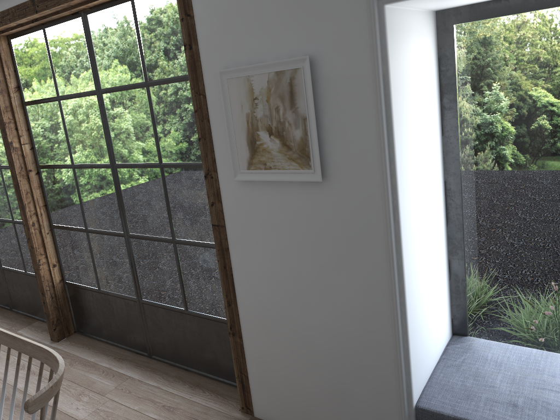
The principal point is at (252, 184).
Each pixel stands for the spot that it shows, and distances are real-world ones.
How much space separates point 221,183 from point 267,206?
26cm

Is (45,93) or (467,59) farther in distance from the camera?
(45,93)

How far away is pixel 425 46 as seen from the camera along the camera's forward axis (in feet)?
6.35

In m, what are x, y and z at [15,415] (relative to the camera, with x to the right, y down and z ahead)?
(-1.33, 1.30, 2.72)

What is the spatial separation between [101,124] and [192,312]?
47.7 inches

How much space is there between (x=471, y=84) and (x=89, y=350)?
2.87 metres

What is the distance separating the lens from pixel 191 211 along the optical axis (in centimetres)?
256

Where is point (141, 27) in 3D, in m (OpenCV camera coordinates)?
(-0.56, -0.79, 2.44)

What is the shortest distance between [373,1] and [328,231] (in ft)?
2.81

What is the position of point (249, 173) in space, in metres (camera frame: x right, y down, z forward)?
(-0.01, -0.05, 2.05)

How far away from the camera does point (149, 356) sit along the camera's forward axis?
3.11m

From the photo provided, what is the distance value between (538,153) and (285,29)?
1.14 metres

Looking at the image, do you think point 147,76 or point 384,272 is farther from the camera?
point 147,76

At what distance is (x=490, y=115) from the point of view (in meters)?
2.02

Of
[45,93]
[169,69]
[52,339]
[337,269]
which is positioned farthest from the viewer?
[52,339]

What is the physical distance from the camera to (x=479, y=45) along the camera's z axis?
1976 millimetres

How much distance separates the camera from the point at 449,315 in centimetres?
229

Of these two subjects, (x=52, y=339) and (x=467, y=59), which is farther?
(x=52, y=339)

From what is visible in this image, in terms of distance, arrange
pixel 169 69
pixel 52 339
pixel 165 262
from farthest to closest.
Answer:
pixel 52 339, pixel 165 262, pixel 169 69

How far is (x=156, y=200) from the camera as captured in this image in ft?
8.86

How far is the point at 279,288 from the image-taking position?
2.14 m

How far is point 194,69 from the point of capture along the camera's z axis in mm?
2110

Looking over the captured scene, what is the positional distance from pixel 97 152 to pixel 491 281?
2.24 meters
